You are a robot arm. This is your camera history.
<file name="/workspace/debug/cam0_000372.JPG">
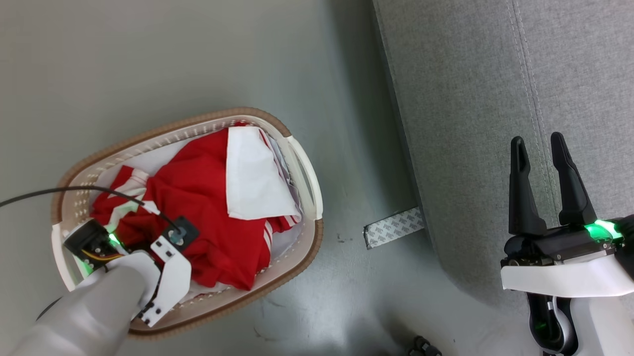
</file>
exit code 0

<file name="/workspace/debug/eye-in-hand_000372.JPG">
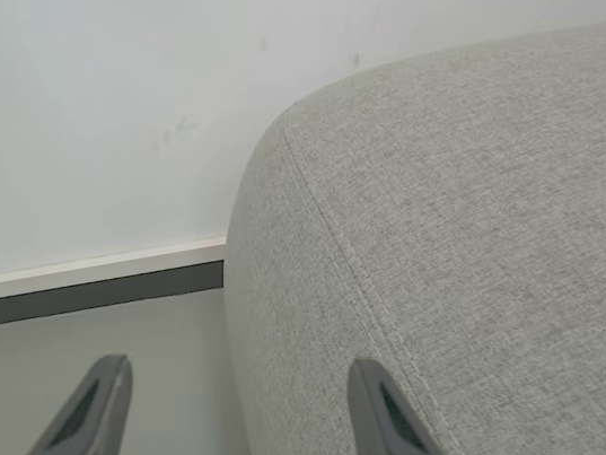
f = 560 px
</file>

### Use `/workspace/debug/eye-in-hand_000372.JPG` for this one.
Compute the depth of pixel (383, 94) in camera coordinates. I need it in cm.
29.9

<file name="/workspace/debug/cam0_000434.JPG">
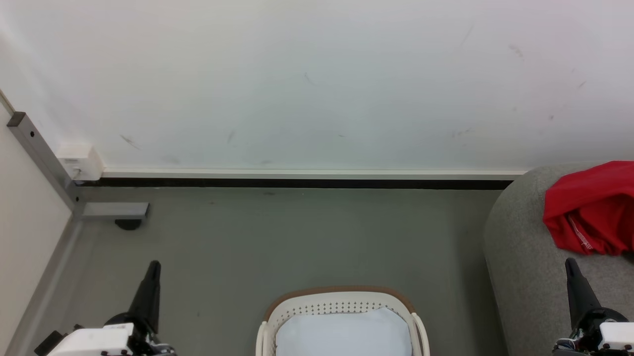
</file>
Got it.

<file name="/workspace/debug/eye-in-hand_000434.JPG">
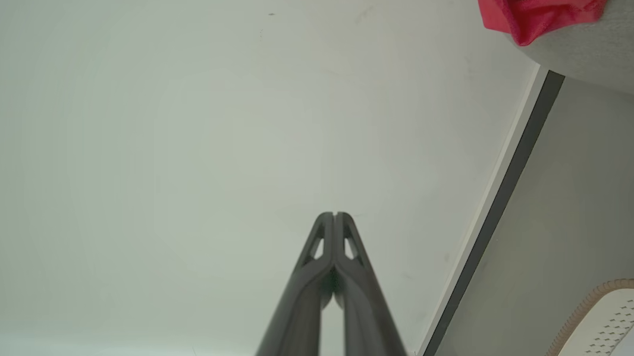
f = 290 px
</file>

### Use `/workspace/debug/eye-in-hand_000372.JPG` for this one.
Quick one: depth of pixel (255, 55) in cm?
56.0

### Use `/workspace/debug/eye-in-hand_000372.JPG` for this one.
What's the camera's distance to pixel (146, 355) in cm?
60.2

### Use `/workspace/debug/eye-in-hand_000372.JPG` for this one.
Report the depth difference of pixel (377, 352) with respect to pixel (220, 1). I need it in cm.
-34.5

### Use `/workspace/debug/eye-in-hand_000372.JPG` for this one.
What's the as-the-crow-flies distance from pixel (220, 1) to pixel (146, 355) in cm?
36.1

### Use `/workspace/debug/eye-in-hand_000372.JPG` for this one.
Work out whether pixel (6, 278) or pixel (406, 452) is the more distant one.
pixel (6, 278)

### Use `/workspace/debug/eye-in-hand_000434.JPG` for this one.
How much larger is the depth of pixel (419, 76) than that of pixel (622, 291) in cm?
27.2

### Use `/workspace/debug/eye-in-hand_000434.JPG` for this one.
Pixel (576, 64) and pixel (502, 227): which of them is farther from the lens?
pixel (502, 227)

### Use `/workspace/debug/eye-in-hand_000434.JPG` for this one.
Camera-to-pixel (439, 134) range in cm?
62.7

